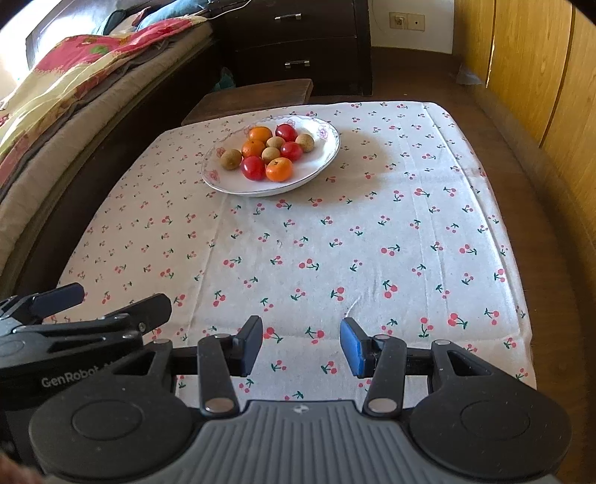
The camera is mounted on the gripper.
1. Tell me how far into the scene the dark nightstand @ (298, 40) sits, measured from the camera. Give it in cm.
approx. 75.8 cm
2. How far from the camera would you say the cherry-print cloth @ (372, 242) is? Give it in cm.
approx. 26.5 cm
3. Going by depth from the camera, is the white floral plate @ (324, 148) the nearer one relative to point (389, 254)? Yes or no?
no
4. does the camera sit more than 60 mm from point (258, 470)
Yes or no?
no
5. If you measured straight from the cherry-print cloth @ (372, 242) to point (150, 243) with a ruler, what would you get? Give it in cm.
approx. 26.5 cm
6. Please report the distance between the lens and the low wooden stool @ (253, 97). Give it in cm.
approx. 51.8 cm
